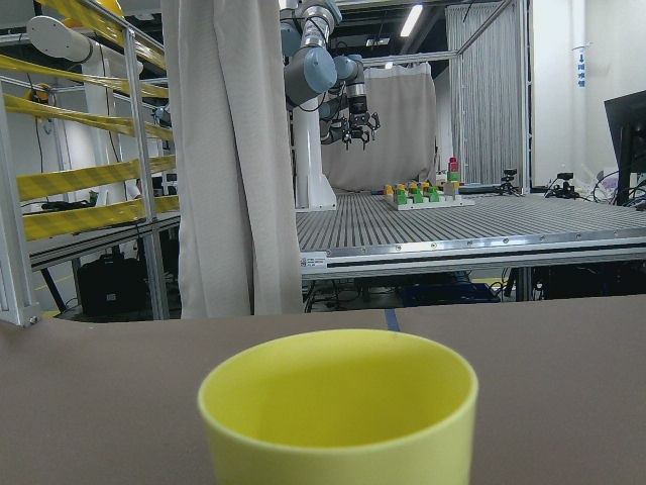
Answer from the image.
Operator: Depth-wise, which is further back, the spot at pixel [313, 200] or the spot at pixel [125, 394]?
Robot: spot at pixel [313, 200]
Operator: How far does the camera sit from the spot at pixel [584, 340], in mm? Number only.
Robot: 371
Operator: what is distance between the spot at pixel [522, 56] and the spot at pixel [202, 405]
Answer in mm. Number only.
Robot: 2306
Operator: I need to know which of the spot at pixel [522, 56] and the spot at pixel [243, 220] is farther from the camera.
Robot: spot at pixel [522, 56]
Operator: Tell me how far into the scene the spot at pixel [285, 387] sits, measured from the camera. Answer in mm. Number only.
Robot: 165
